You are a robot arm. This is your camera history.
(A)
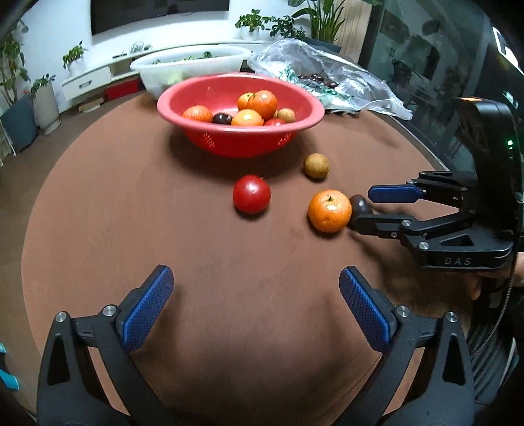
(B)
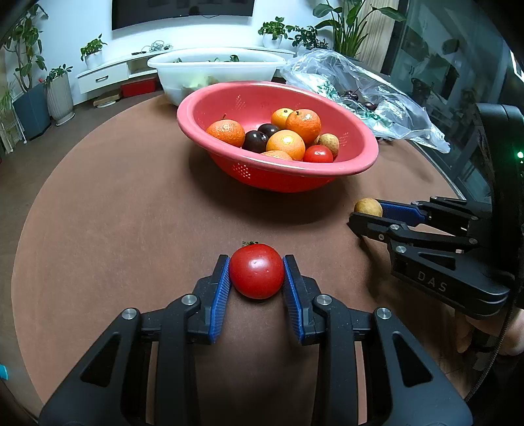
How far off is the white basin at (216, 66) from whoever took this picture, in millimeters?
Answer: 194
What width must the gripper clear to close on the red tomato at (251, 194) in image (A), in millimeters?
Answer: 31
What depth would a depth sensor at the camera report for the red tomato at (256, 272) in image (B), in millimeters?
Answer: 101
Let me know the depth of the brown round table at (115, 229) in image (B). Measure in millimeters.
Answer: 136
